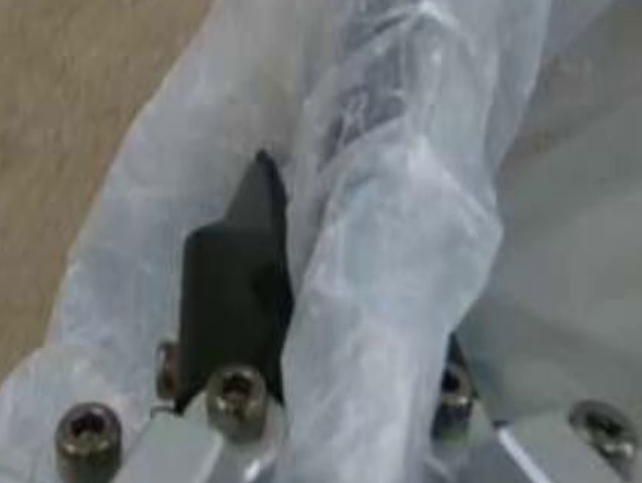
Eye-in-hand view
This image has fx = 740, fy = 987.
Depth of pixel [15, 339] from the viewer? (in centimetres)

38.6

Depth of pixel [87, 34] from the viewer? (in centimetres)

43.5

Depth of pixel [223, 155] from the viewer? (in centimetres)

15.0

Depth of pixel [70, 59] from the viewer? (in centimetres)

42.8

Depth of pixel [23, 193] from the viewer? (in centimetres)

40.1

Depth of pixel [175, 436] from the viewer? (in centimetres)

8.7

